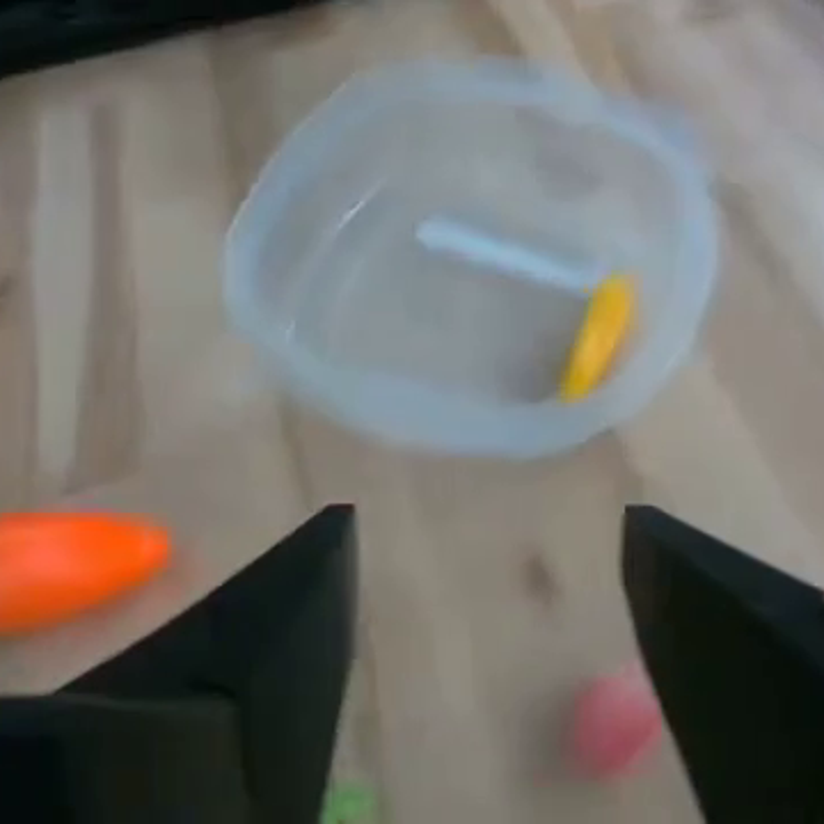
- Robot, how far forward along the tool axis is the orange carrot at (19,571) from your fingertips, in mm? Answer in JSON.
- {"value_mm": 103}
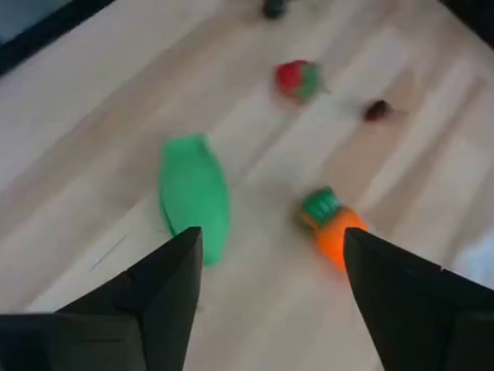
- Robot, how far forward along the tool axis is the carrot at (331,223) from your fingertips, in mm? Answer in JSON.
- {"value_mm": 120}
